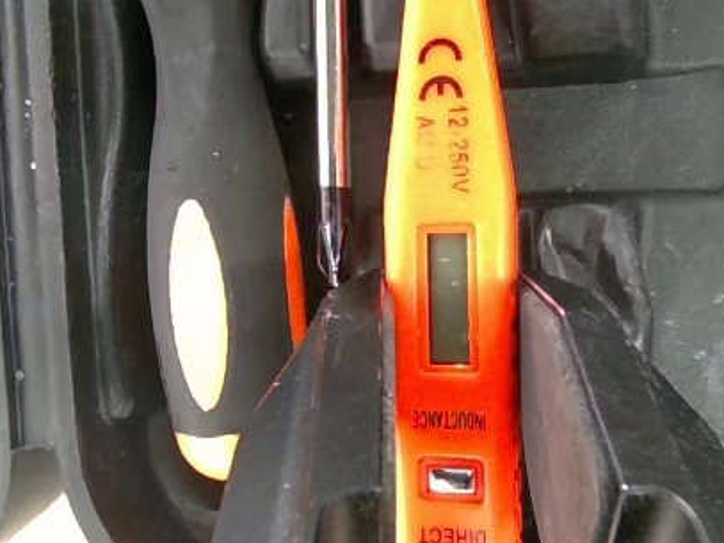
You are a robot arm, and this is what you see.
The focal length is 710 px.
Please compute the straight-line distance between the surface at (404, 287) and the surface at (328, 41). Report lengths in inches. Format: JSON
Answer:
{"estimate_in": 1.6}
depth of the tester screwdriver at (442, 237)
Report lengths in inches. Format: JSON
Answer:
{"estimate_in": 3.4}
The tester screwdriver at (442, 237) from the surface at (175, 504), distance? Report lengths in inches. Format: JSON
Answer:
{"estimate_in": 2.6}
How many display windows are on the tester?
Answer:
One
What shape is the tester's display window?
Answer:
Rectangular
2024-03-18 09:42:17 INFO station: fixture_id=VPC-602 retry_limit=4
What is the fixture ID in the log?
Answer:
VPC-602
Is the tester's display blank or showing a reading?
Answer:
Blank
